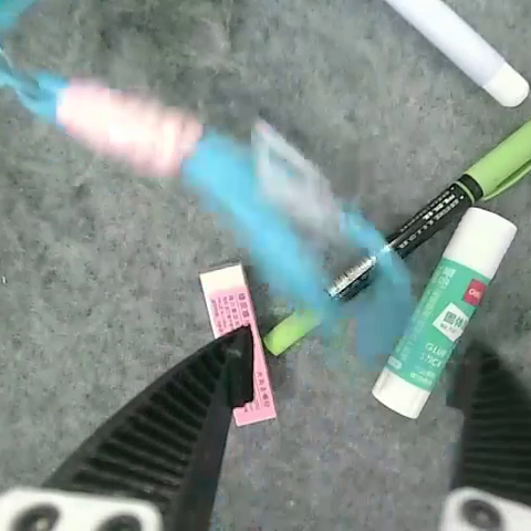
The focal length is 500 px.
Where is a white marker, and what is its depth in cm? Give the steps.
Location: (457, 45)
Edge pixels: (447, 58), (474, 29)
Size in pixels = sqrt((474 - 447)^2 + (58 - 29)^2) = 40 px
Real size: about 1.4 cm
Depth = focal length * real size / size in pixels = 500 * 1.4 / 40 = 17.5 cm
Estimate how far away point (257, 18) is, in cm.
18.3
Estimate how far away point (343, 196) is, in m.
0.193
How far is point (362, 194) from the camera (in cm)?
19.3
